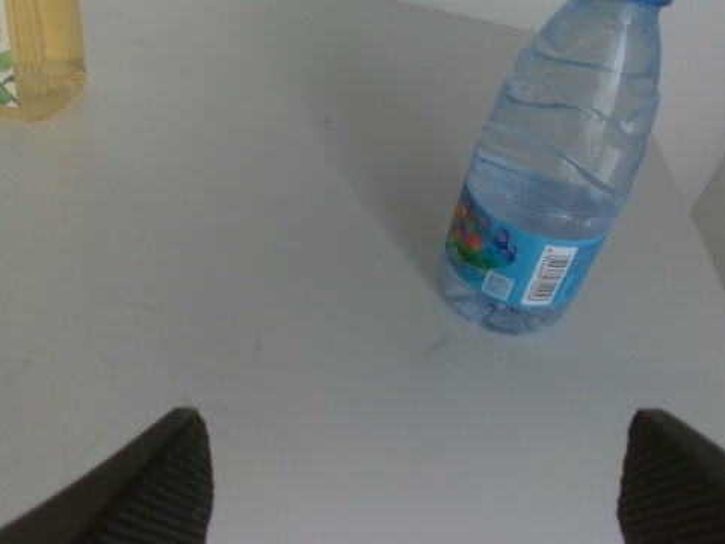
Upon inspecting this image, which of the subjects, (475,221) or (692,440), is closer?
(692,440)

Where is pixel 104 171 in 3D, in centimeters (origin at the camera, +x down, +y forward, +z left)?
(-5.0, 34.3, 12.7)

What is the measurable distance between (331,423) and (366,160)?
0.180 metres

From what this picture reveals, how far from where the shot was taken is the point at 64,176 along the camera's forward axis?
33.5 centimetres

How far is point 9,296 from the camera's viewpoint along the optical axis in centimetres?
27.5

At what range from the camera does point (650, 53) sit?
23.0 centimetres

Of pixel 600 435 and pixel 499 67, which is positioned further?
pixel 499 67

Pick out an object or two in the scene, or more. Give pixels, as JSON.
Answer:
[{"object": "water bottle", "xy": [552, 174]}]

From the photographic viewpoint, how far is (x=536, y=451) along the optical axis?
0.265m

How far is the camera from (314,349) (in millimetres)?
283

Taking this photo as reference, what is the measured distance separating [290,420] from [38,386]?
0.295 feet

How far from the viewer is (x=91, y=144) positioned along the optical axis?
0.357 metres

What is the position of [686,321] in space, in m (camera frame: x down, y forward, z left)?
(0.025, 0.339, -0.163)

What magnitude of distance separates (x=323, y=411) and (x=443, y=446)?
4.7cm

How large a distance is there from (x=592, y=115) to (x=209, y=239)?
177 millimetres

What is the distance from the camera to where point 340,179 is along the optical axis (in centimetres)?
37.4

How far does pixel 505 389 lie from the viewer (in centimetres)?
28.6

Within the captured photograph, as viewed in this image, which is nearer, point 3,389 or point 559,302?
point 3,389
